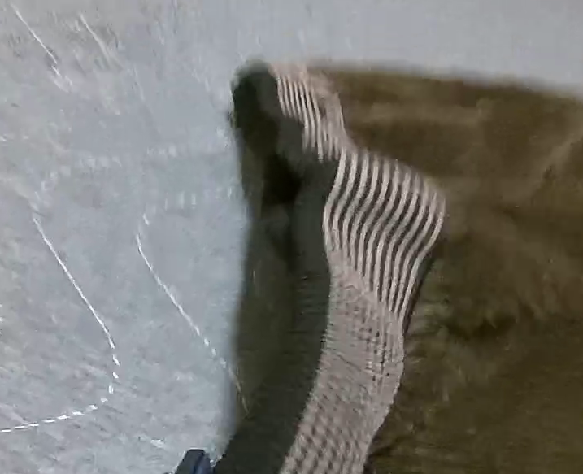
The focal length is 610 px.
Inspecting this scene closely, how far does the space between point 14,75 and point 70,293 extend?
0.537 ft

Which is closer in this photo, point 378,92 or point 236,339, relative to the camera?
point 236,339

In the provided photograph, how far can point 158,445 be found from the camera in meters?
0.23

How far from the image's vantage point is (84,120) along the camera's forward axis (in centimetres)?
32.3

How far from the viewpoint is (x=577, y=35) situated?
0.56m

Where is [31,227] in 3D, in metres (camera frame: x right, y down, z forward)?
(-0.125, -0.007, 0.274)

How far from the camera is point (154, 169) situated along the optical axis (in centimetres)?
31.2

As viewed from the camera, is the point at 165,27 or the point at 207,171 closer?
the point at 207,171

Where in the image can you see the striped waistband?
(344,296)

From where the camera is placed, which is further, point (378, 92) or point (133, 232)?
point (378, 92)

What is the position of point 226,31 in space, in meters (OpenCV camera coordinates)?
(-0.044, -0.143, 0.402)

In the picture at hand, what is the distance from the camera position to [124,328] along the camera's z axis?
9.99 inches

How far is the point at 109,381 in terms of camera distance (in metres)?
0.24

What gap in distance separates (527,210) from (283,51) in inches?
7.73

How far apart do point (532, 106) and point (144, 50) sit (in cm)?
25.3

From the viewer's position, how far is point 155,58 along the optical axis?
36.8 centimetres

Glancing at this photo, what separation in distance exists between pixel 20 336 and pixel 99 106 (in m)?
0.15

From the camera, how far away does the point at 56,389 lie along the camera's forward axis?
229mm
